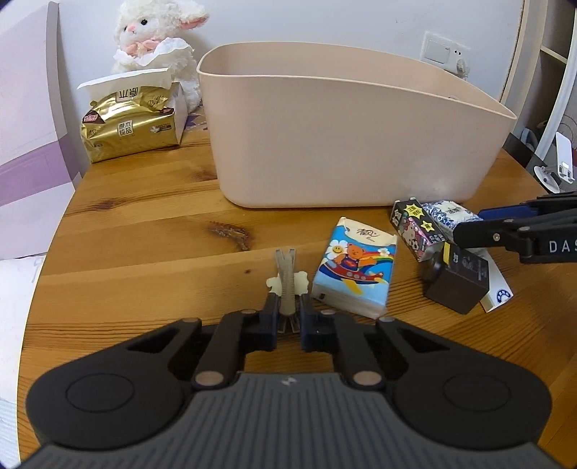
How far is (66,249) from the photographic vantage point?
0.625 ft

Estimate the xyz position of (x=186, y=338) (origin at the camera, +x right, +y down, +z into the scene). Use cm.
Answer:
(-3.4, 3.3, 7.9)

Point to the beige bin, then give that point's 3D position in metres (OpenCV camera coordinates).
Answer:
(347, 144), at (0.039, -0.063, 0.177)

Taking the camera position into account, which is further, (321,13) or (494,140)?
(321,13)

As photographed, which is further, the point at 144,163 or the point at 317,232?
the point at 144,163

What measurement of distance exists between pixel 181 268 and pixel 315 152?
128mm

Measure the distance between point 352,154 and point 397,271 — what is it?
0.311 feet

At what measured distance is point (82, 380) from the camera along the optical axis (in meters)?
0.047

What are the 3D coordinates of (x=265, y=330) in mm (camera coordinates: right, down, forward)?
(-9, 36, 98)

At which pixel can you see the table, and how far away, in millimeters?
(144, 231), 211 millimeters

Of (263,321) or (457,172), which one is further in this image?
(457,172)

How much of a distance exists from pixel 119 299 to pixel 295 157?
0.542 ft

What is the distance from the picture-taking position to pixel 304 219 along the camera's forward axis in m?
0.229

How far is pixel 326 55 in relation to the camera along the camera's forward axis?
0.946 ft

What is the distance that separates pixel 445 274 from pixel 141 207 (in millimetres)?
263

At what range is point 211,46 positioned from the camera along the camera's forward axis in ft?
1.327

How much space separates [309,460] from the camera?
3.5 cm

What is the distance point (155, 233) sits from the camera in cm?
21.0

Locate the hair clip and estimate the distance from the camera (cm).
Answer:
(285, 280), 15.3 cm

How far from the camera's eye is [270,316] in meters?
0.108
